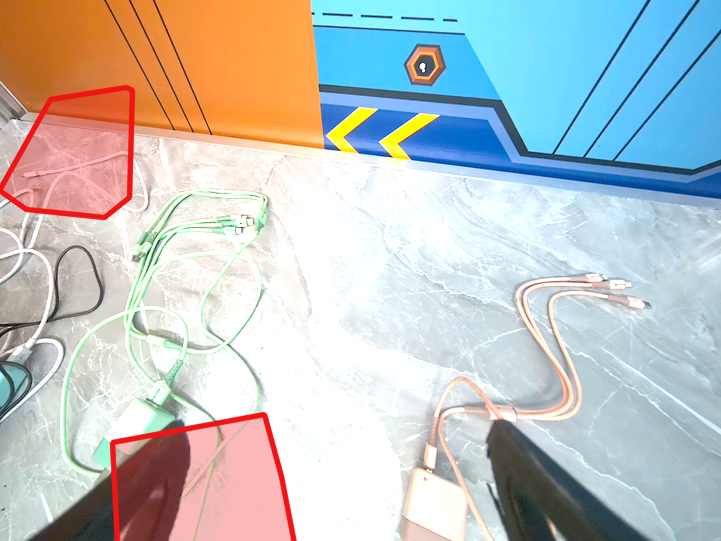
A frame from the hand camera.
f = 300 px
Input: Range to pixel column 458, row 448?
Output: 27.0cm
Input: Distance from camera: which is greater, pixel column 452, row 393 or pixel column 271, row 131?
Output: pixel column 271, row 131
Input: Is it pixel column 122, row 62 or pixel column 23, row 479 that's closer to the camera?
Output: pixel column 23, row 479
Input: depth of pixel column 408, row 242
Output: 37.3cm
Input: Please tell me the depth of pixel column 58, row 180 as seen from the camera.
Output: 41.6cm
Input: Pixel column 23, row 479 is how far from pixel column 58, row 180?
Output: 37.5cm
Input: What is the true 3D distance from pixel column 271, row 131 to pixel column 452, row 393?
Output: 43.1cm
